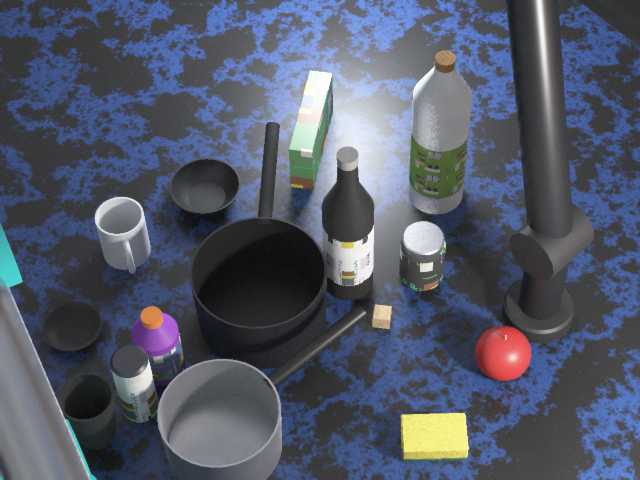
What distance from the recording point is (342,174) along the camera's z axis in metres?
1.876

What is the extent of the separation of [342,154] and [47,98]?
70.9 cm

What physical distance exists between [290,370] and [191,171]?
46.6 cm

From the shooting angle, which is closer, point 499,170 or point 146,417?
point 146,417

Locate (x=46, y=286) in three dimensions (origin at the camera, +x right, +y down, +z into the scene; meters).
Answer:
(-0.425, 0.072, 2.108)

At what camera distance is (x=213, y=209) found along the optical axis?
2187 millimetres

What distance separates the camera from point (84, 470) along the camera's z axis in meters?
1.350

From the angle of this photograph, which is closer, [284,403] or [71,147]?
[284,403]

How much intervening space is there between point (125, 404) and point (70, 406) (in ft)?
0.251

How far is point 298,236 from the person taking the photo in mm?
2037

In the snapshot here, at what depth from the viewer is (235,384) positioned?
195.5 centimetres

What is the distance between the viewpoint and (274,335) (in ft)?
6.356

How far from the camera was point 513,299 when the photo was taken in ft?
6.668

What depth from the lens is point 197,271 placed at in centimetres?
201.8

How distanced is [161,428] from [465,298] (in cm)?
52.0

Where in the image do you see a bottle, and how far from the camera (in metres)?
[348,231], 1.939 metres

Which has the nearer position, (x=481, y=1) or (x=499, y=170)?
(x=499, y=170)

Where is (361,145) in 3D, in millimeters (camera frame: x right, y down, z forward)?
(69, -158, 2266)

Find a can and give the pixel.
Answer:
[134,383]
